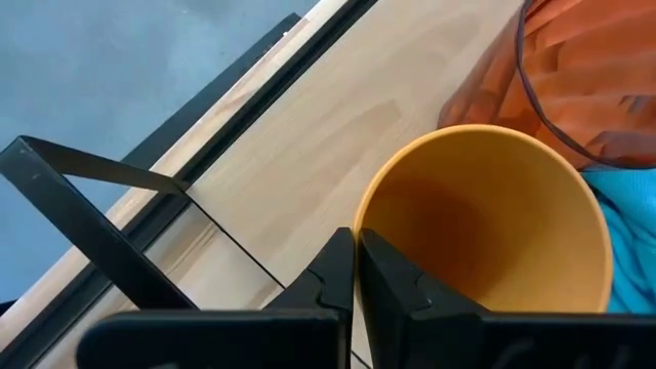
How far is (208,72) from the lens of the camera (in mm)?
1101

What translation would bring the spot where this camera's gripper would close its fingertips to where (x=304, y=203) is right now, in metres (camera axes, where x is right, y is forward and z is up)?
(-0.027, 0.115, 0.008)

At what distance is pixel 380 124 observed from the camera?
0.761 feet

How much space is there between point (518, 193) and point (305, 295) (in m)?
0.096

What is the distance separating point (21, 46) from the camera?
1070 millimetres

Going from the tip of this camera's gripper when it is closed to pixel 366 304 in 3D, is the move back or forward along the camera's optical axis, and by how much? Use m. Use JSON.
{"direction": "back", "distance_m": 0.023}

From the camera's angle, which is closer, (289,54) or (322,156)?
(322,156)

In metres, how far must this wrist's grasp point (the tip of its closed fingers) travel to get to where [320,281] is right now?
0.042

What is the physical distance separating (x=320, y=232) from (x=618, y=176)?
0.767 ft

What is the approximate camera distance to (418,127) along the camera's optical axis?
23.3cm

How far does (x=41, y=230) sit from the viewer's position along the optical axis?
1.038 meters

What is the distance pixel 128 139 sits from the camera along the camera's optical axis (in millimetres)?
1063

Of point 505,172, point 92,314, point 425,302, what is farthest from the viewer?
point 92,314

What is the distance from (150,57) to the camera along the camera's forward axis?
1.098 metres

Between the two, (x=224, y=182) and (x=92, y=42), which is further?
(x=92, y=42)

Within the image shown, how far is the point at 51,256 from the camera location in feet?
3.372

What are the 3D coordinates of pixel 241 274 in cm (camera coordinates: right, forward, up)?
(-7.1, 26.4, -6.9)

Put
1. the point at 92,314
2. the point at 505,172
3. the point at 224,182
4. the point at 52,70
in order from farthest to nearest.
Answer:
the point at 52,70
the point at 92,314
the point at 224,182
the point at 505,172

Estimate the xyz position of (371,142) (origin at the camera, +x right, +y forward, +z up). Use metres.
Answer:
(0.029, 0.230, 0.031)

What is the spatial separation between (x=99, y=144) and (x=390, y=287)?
1.254m

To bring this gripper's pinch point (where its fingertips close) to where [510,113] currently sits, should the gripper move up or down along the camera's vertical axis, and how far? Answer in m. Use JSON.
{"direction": "up", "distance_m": 0.051}

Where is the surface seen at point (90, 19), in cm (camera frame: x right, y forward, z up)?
(-80.2, 109.9, 56.0)

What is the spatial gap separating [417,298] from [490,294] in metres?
0.090

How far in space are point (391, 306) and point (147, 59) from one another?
1.285 m

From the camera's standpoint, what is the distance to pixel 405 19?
0.244 m

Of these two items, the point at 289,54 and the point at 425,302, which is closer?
the point at 425,302

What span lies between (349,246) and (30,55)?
1.455m
